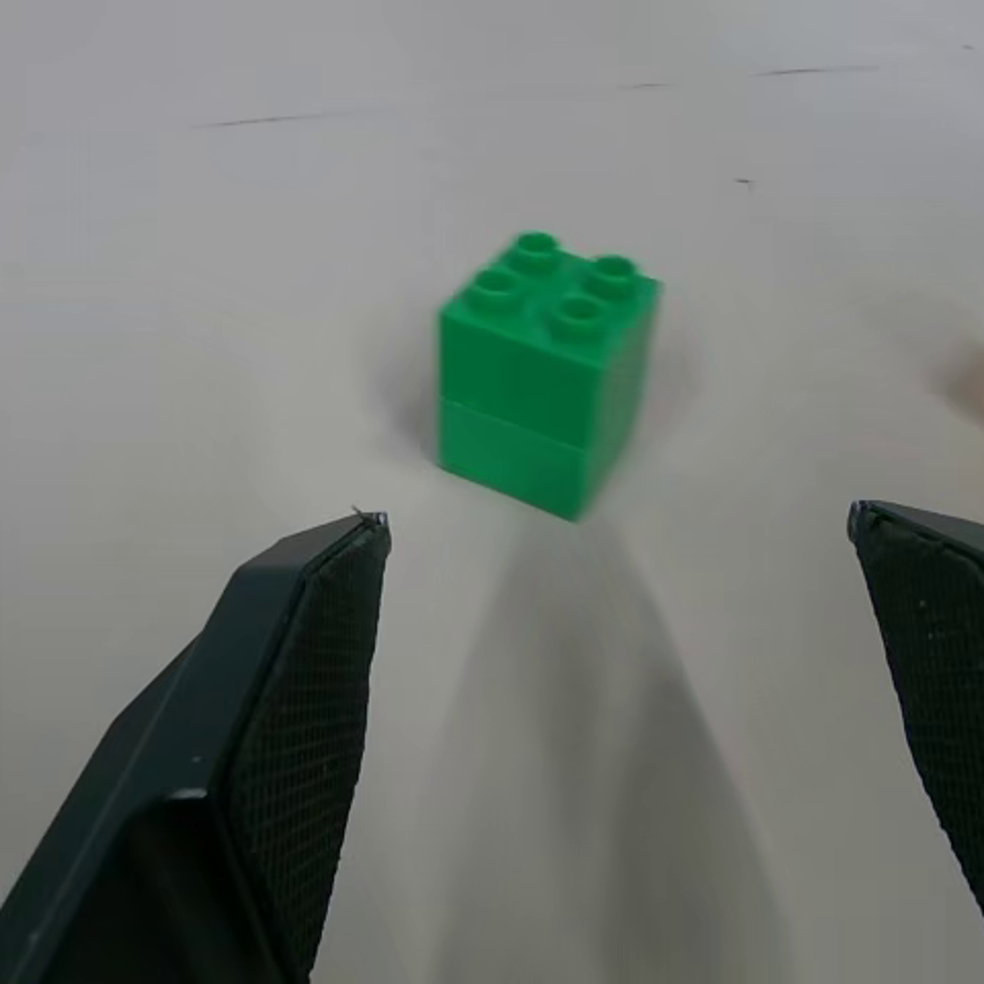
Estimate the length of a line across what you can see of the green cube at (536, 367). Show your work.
True span ≈ 4.7 cm
Edges: (501, 490), (571, 252)
Span in pixels = √((571 - 501)² + (490 - 252)²) = 248 px
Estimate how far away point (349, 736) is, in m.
0.082
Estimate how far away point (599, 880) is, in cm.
11.1
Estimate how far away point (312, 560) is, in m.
0.078
